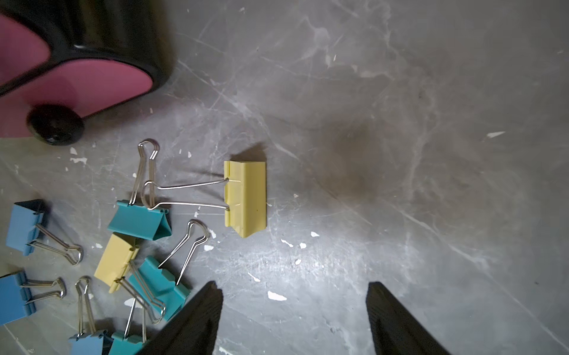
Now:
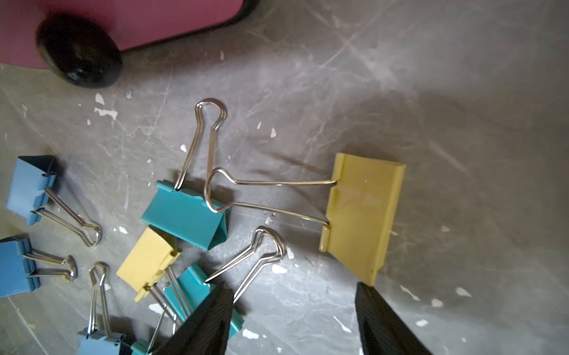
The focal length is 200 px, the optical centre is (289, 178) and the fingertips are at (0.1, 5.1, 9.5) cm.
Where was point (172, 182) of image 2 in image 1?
[128, 200]
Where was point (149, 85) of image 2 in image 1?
[106, 136]
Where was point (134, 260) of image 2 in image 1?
[105, 261]
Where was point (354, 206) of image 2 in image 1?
[238, 193]
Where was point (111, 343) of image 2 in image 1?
[96, 337]
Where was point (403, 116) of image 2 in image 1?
[258, 131]
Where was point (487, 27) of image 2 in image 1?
[288, 76]
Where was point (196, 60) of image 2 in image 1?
[135, 115]
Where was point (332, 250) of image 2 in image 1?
[232, 224]
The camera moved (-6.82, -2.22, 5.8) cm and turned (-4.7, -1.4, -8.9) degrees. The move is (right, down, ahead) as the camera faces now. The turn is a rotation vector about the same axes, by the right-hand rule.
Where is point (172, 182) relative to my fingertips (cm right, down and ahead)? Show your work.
Match in image 1: (128, 200)
Lens distortion: small
Corrected for the turn = (128, 200) rotated by (4.7, 1.4, 8.9) degrees = (136, 159)
Parallax in x = 136 - 172 = -36 px
Pixels from centre = 136 - 289 = -153 px
Depth = (focal length * move right - pixels from centre * move ahead) / parallax = (200 * (-6.82) - (-153) * 5.8) / (-36) = (-1364 - (-887.4)) / (-36) = -476.6 / (-36) = 13.2 cm
Right of the camera = (x - centre x) * depth / focal length = (172 - 289) * 13.2 / 200 = -7.7 cm
Down from the camera = (y - centre y) * depth / focal length = (182 - 178) * 13.2 / 200 = 0.3 cm
Offset = (right, down, depth) - fingertips = (-7.7, 0.3, 13.2) - (0.1, 5.1, 9.5) = (-7.8, -4.8, 3.7) cm
Between the fingers? no
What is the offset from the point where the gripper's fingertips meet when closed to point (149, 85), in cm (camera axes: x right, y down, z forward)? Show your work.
Match in image 1: (106, 136)
Lens distortion: small
Corrected for the turn = (106, 136) rotated by (4.7, 1.4, 8.9) degrees = (120, 92)
Parallax in x = 120 - 149 = -29 px
Pixels from centre = 120 - 289 = -169 px
Depth = (focal length * move right - pixels from centre * move ahead) / parallax = (200 * (-6.82) - (-169) * 5.8) / (-29) = (-1364 - (-980.2)) / (-29) = -383.8 / (-29) = 13.2 cm
Right of the camera ~ -9.3 cm
Down from the camera ~ -5.7 cm
Offset = (right, down, depth) - fingertips = (-9.3, -5.7, 13.2) - (0.1, 5.1, 9.5) = (-9.4, -10.8, 3.7) cm
Between the fingers? no
